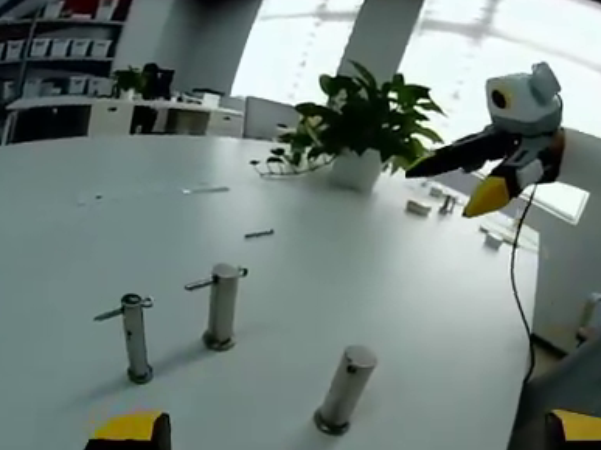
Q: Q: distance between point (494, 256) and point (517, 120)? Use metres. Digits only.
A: 0.545
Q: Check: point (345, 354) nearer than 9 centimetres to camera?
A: No
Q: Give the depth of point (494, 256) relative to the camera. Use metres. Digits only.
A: 0.708
